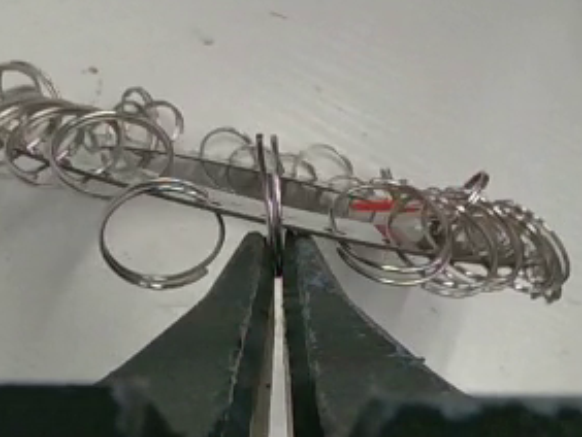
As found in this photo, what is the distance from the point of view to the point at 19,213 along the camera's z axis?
0.258 meters

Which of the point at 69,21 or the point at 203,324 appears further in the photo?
the point at 69,21

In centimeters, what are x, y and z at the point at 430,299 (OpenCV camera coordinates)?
(4.6, 2.7, 27.4)

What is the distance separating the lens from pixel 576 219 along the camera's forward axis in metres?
0.295

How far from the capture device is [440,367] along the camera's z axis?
26.6 centimetres

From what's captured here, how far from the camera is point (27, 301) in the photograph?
25.0 centimetres

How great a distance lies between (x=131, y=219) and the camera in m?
0.265

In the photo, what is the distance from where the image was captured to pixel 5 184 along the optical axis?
0.261 meters

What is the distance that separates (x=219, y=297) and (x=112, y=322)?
0.495ft

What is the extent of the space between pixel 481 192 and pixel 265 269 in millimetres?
183

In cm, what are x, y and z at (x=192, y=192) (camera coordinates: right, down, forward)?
(-3.3, -0.9, 27.0)

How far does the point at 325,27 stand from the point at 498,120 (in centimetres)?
7.4

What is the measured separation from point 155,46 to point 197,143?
0.041 meters

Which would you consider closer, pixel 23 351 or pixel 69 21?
pixel 23 351

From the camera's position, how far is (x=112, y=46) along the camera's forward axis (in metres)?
0.285

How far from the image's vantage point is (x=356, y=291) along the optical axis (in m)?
0.270

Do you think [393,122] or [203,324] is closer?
[203,324]

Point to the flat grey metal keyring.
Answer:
(275, 213)
